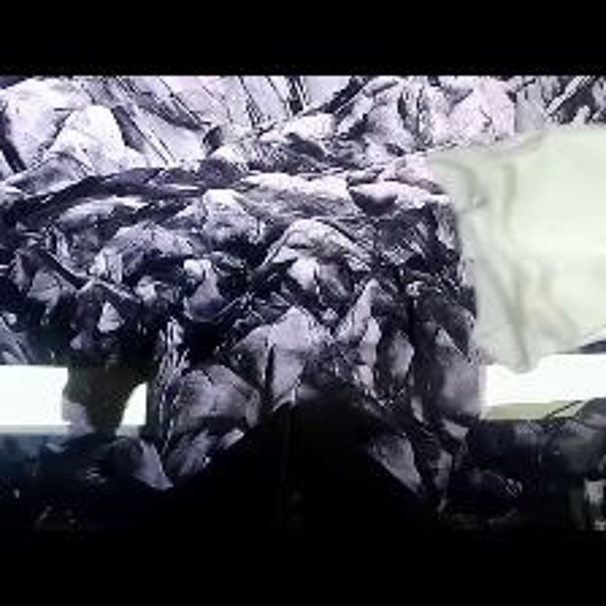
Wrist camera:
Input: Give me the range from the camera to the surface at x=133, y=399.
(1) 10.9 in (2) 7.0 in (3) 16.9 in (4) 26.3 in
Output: (3)
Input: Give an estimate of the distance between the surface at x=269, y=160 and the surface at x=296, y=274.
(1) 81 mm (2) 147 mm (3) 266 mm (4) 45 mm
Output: (1)
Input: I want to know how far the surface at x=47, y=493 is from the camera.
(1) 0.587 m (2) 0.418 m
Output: (2)
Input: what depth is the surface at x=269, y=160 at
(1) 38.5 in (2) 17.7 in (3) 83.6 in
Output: (2)
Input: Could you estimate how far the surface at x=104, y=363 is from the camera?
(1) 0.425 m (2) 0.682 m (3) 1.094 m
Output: (1)
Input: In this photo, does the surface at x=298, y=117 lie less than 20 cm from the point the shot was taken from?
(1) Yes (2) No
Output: (2)
